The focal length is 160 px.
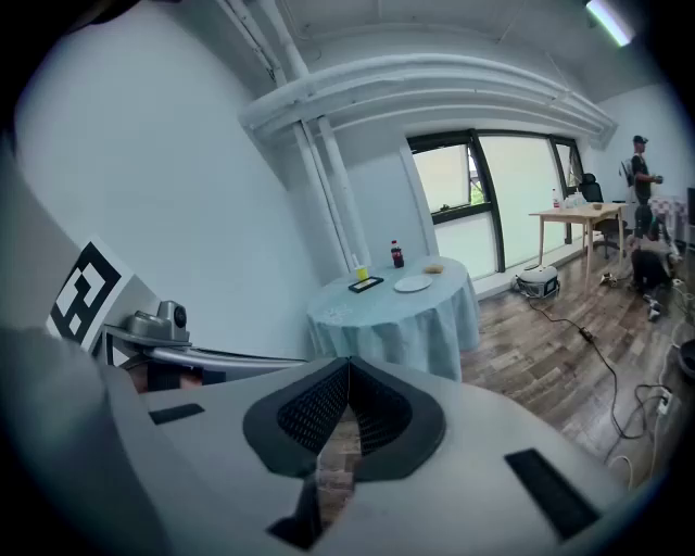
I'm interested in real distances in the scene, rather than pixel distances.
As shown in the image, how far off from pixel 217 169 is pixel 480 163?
230.8 cm

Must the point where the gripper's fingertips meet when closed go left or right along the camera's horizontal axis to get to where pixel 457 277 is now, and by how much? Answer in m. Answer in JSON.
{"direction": "right", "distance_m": 0.429}

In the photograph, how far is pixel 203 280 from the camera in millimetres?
463

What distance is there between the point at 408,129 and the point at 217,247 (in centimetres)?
176.8

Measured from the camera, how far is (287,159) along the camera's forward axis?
4.117 feet

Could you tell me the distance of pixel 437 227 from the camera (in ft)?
5.18

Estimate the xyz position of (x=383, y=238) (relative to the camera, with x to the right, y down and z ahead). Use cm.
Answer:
(30.6, -33.8, 136.4)

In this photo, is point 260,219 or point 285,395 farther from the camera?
point 260,219

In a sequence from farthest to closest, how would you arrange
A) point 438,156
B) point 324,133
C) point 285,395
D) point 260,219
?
point 438,156
point 324,133
point 260,219
point 285,395

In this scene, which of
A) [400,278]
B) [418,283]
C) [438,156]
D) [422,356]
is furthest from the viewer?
[438,156]

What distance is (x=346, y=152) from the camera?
119.5 centimetres

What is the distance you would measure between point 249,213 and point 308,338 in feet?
2.81

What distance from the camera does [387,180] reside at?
123.4cm

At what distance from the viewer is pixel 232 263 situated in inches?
24.28

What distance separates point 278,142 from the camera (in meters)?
1.17

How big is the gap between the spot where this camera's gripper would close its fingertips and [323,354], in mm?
601

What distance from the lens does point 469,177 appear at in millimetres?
1517

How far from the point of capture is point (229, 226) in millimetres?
630

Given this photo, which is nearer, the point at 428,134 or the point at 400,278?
the point at 400,278

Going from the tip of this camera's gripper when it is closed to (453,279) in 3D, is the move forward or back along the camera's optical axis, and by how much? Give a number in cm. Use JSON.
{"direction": "forward", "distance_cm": 45.6}

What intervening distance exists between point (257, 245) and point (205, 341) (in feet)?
1.77

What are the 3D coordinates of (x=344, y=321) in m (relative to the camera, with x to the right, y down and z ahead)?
(-0.011, 0.147, 0.535)

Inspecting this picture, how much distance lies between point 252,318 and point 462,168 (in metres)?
2.42

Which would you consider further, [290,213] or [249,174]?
[290,213]

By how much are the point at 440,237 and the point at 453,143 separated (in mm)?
1046

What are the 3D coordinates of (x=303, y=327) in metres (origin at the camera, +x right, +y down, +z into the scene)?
(-0.294, 0.328, 1.042)

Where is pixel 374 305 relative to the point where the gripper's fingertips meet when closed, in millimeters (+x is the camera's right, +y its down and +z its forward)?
(101, 48, 478)
